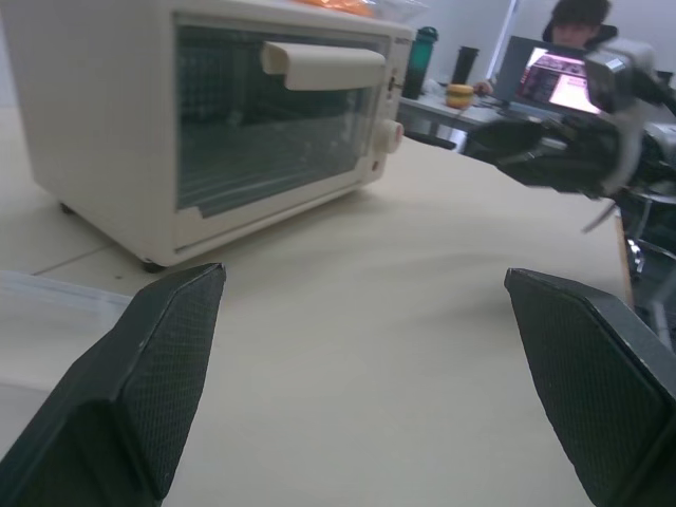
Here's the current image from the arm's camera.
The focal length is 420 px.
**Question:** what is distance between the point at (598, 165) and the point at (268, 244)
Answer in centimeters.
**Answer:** I get 27.6 cm.

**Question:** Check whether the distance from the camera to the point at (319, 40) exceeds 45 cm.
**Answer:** Nope.

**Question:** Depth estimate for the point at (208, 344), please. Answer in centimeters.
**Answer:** It's about 9.0 cm away.

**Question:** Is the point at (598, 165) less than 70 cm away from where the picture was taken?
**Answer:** Yep.

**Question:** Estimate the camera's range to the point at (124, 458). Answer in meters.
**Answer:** I'd say 0.061 m.

